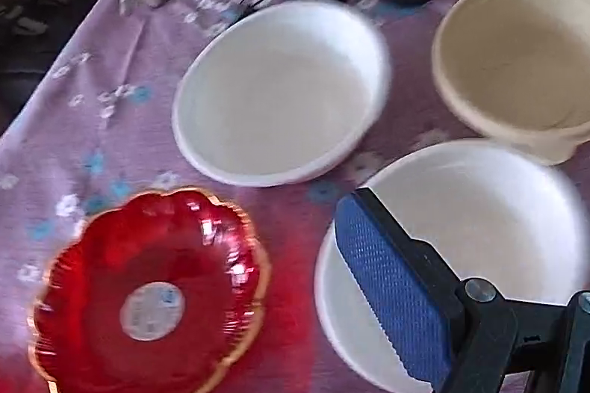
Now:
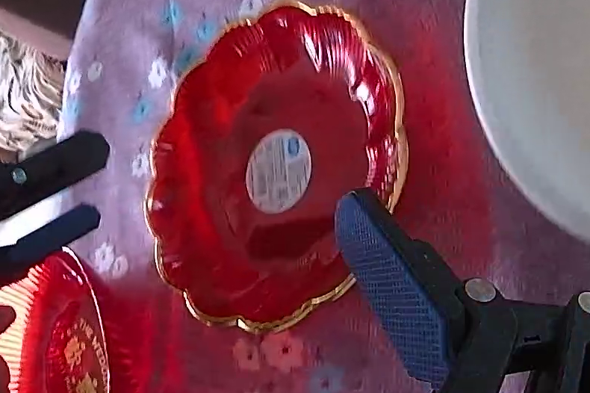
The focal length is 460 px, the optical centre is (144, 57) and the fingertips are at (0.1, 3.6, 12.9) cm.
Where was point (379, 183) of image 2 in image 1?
[233, 337]
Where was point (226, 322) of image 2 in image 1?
out of view
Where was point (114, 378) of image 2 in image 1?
out of view
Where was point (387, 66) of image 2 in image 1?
[262, 257]
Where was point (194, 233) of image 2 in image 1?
[71, 338]
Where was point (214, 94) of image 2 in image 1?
[115, 238]
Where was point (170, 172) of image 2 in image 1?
[63, 286]
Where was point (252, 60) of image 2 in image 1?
[155, 223]
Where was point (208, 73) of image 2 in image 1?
[115, 221]
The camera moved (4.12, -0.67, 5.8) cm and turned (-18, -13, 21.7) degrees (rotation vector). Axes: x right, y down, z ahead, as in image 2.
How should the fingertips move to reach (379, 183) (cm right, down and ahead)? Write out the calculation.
Same point in image 1: (233, 337)
Lens distortion: too large to triangulate
Estimated depth ≈ 16.2 cm
Right of the camera ≈ 9.4 cm
Down from the camera ≈ 5.0 cm
Offset = (right, down, depth) - fingertips = (9.4, 5.0, 16.2) - (0.1, 3.6, 12.9) = (9.3, 1.4, 3.3) cm
Would closing now pinch that exact spot? no
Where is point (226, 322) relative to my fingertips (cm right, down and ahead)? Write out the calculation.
Same point in image 1: out of view, so can't triangulate
Estimated depth ≈ 18.6 cm
Right of the camera ≈ 3.8 cm
Down from the camera ≈ 12.3 cm
Offset = (right, down, depth) - fingertips = (3.8, 12.3, 18.6) - (0.1, 3.6, 12.9) = (3.7, 8.7, 5.7) cm
Would closing now pinch that exact spot? no
